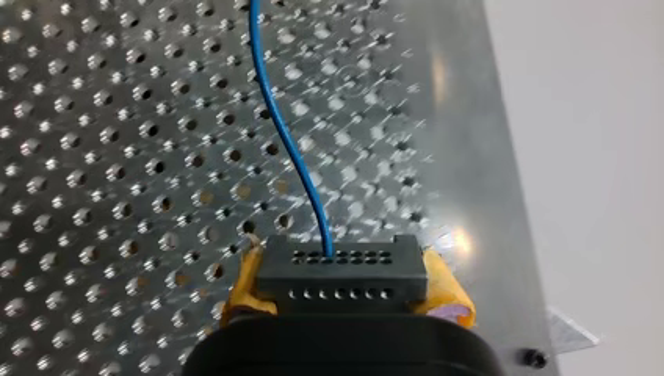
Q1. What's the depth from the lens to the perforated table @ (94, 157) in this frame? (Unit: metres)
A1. Around 0.248 metres.

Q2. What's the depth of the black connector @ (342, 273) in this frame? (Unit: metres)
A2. Around 0.112 metres.

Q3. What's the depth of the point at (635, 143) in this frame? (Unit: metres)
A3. Around 0.277 metres.

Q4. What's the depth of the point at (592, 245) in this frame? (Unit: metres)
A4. Around 0.273 metres.

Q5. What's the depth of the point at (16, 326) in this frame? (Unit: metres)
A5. Around 0.238 metres.

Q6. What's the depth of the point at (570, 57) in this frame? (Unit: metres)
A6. Around 0.275 metres.

